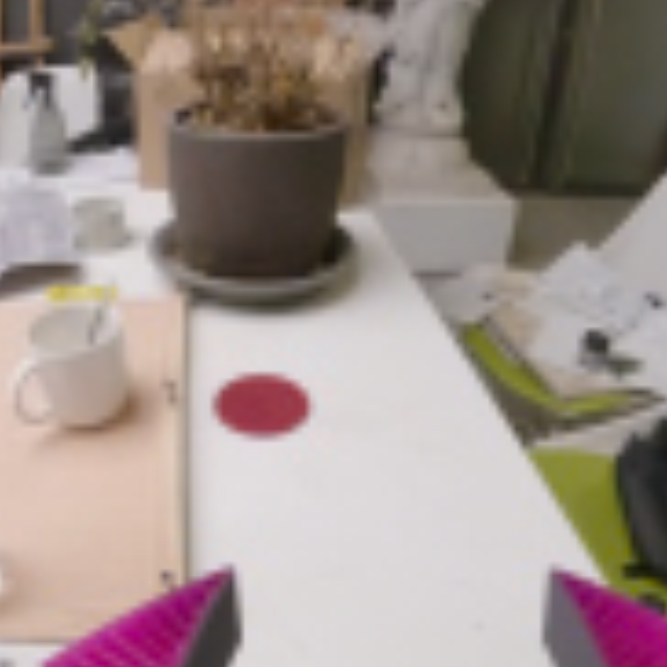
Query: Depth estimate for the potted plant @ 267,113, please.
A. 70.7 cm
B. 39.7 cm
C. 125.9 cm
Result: A.
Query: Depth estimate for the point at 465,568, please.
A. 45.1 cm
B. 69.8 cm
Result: A.
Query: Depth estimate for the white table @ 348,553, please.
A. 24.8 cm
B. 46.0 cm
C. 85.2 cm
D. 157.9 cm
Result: B.
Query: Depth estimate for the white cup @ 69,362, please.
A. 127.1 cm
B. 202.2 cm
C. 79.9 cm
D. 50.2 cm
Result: D.
